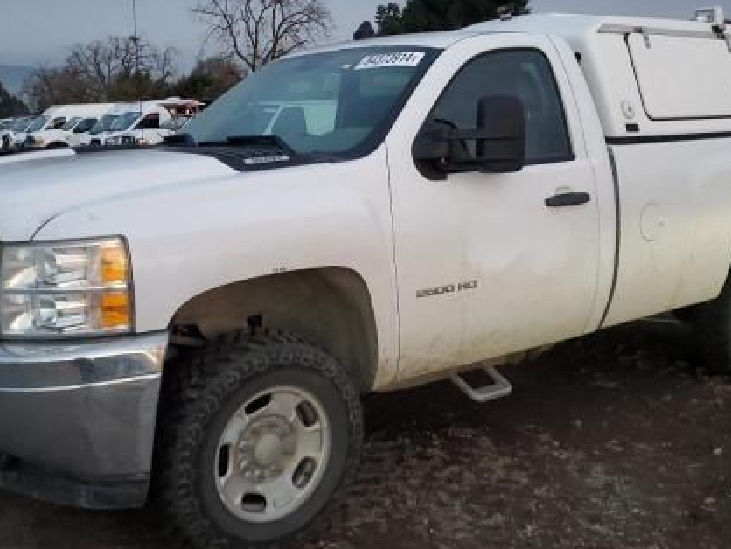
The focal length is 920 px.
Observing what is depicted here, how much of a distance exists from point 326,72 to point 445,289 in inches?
51.3

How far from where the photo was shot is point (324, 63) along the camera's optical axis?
4.52m

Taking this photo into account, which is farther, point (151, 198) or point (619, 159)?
point (619, 159)

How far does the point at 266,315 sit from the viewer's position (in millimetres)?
3713

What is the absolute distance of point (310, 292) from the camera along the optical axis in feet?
12.4

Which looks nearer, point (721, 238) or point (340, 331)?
point (340, 331)

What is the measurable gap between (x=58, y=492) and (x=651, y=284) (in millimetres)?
3090

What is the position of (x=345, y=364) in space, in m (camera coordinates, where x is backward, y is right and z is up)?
(-3.89, -0.09, -0.38)

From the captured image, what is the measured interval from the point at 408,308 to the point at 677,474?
1.67 m

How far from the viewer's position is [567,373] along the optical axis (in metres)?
5.96

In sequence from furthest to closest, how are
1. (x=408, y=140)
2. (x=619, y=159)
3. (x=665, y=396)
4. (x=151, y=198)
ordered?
1. (x=665, y=396)
2. (x=619, y=159)
3. (x=408, y=140)
4. (x=151, y=198)

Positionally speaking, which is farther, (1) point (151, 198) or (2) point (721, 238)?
(2) point (721, 238)

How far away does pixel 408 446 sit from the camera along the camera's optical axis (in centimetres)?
464

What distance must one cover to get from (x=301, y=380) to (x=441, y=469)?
123cm

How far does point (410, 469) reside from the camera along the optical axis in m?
4.36

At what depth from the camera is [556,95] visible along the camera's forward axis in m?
4.40

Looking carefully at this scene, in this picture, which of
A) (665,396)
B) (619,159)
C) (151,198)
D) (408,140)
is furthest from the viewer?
(665,396)

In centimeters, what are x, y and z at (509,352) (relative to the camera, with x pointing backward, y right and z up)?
(-428, 67, -36)

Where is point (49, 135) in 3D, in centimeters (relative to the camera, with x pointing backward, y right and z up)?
(-4191, -1446, 637)

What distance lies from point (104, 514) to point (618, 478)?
2.34 m

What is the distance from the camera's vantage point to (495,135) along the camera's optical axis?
3669mm

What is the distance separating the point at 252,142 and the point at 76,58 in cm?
8120

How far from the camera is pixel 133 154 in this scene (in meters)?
3.92
